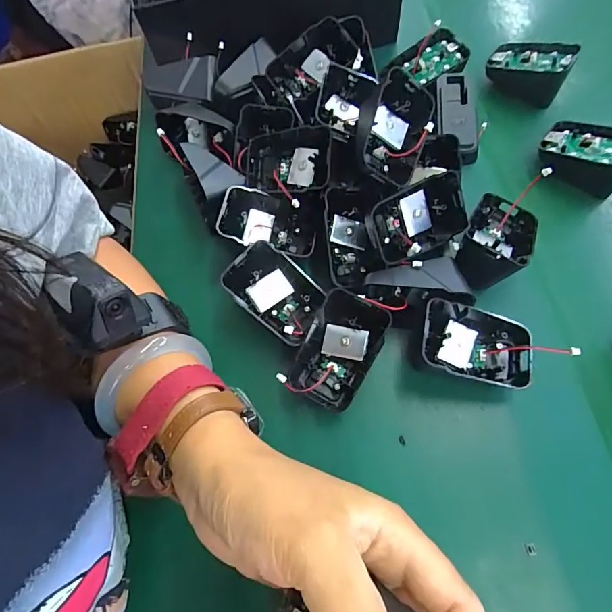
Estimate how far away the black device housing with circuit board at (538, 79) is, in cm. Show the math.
Opposite edges: (485, 64), (574, 64)
Real size ≈ 7.9 cm
Apparent size = 574 - 485 = 89 px
Focal length ≈ 420 px
Distance from the camera = focal length * real size / apparent size = 420 * 7.9 / 89 = 37.3 cm
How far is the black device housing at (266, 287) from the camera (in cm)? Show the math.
Opposite edges: (228, 265), (307, 334)
Real size ≈ 7.1 cm
Apparent size = sqrt((307 - 228)^2 + (334 - 265)^2) = 105 px
Distance from the camera = focal length * real size / apparent size = 420 * 7.1 / 105 = 28.4 cm
